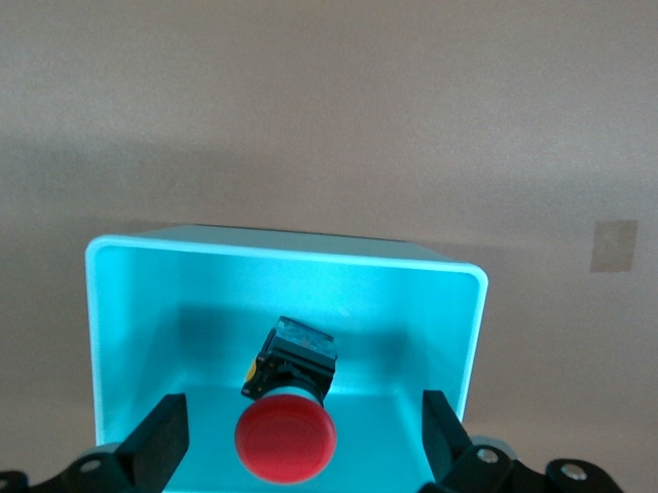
1. L/R offset to the red button seen at (286,437) from the tips, in centimeters?
left 0.7 cm
2. Tell me the sideways offset of the cyan bin seen at (278,247) relative to the end effector. (in centimeters)
left 1.0 cm
3. Report the cyan bin seen at (278,247)'s offset above or below the gripper's aim line in the gripper's own frame. (in centimeters)
up 6.5 cm
